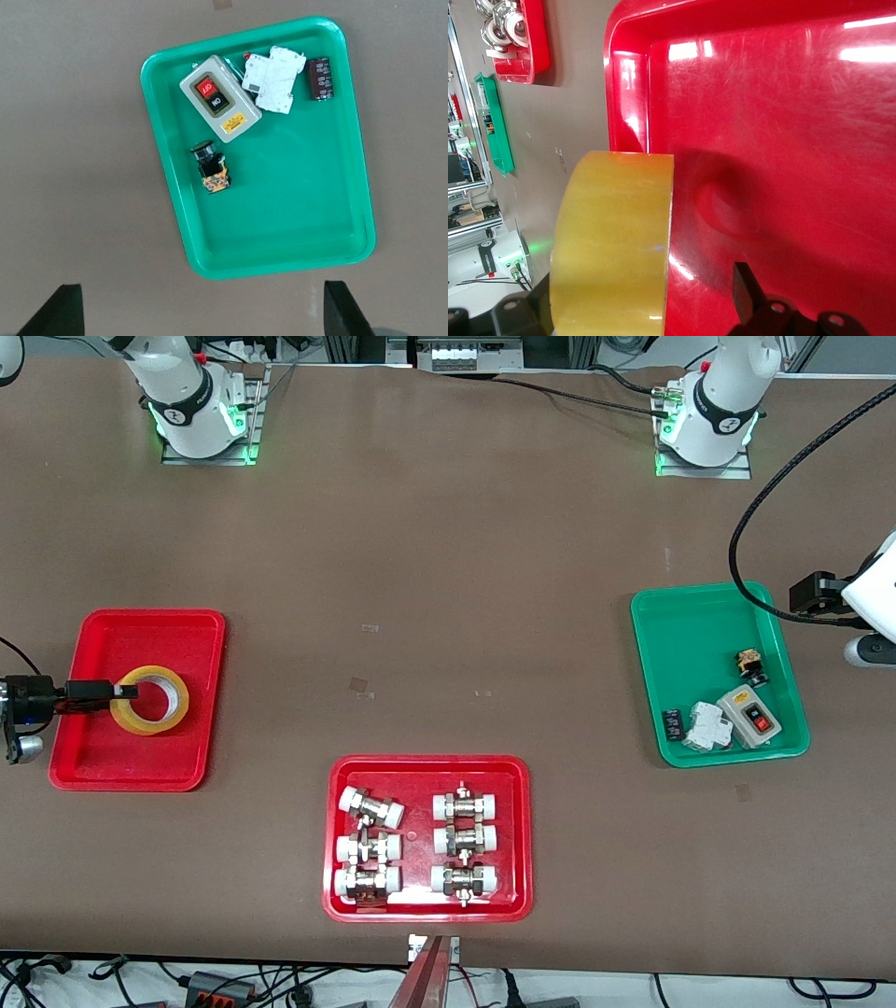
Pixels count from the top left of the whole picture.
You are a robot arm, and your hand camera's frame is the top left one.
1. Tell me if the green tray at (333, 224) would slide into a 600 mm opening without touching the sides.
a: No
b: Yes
b
